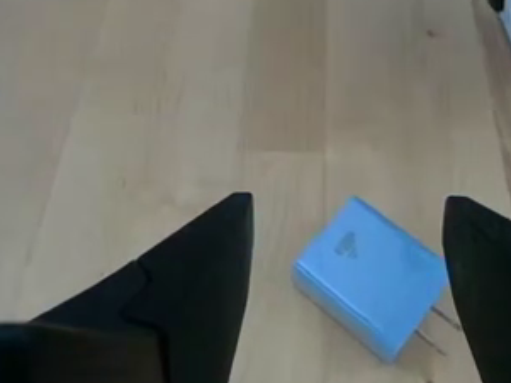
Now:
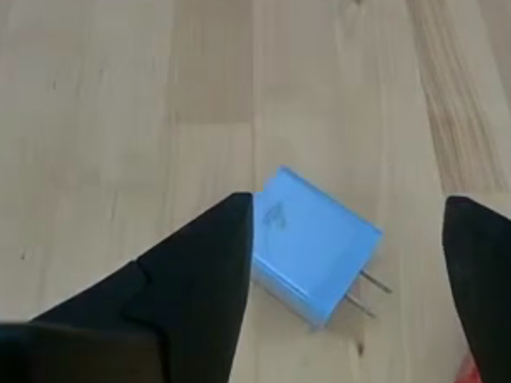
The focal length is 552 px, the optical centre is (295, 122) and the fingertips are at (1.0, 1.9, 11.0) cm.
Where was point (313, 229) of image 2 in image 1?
[383, 260]
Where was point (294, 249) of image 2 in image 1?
[365, 280]
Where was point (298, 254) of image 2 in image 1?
[369, 285]
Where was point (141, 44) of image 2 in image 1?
[217, 72]
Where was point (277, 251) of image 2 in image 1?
[347, 280]
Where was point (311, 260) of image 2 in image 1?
[381, 291]
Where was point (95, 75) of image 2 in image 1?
[173, 101]
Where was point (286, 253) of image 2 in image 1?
[356, 283]
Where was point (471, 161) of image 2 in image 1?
out of view
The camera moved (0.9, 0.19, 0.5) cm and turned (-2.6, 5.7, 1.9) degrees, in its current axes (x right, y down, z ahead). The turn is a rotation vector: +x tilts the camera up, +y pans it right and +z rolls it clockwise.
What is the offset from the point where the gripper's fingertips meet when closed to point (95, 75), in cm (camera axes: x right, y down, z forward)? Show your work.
Match in image 1: (173, 101)
Lens distortion: small, but the shift is too small to rely on once the turn is undone
Estimated depth ≈ 30.0 cm
Right of the camera = (x − centre x) × depth ÷ focal length = (95 − 295) × 30.0 ÷ 552 = -10.9 cm
Down from the camera = (y − centre y) × depth ÷ focal length = (75 − 122) × 30.0 ÷ 552 = -2.6 cm
Offset = (right, down, depth) − fingertips = (-10.9, -2.6, 30.0) − (1.0, 1.9, 11.0) = (-11.9, -4.5, 19.0) cm
Between the fingers? no
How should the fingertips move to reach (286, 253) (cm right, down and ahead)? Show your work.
Match in image 1: (356, 283)
Lens distortion: small, but the shift is too small to rely on once the turn is undone
Estimated depth ≈ 22.8 cm
Right of the camera = (x − centre x) × depth ÷ focal length = (286 − 295) × 22.8 ÷ 552 = -0.4 cm
Down from the camera = (y − centre y) × depth ÷ focal length = (253 − 122) × 22.8 ÷ 552 = 5.4 cm
Offset = (right, down, depth) − fingertips = (-0.4, 5.4, 22.8) − (1.0, 1.9, 11.0) = (-1.4, 3.5, 11.8) cm
Between the fingers? no
